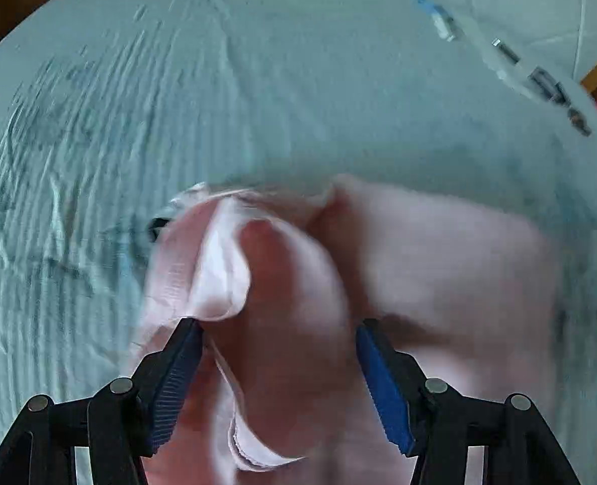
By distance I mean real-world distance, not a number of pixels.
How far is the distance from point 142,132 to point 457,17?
1.726 ft

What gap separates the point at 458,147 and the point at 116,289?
286 millimetres

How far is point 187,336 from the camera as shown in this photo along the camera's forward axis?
0.317ft

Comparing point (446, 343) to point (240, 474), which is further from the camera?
point (446, 343)

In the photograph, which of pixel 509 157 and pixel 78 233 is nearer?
pixel 78 233

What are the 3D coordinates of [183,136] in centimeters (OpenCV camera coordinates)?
(-7.7, -7.2, 19.4)

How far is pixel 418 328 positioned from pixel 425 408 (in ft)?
0.248

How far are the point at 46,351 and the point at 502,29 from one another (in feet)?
3.151

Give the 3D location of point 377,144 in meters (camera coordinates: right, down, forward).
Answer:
(0.061, -0.074, 0.224)

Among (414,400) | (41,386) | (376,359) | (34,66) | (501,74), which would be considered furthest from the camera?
(501,74)

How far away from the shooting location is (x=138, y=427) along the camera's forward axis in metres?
0.059

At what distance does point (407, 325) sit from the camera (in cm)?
14.1

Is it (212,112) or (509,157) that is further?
(509,157)

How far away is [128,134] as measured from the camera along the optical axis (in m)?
0.186

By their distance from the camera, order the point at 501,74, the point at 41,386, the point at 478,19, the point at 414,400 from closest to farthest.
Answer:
the point at 414,400
the point at 41,386
the point at 501,74
the point at 478,19

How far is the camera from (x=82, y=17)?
224 millimetres

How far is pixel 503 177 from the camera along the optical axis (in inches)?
9.85

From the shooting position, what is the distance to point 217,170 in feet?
0.623

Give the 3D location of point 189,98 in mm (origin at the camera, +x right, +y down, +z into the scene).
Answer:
(-80, -107, 206)

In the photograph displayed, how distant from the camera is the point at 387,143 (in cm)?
22.7

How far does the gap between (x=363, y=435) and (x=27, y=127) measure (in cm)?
31.6

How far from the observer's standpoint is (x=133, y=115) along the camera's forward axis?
19.2 centimetres

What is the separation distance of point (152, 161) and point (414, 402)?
0.634 feet
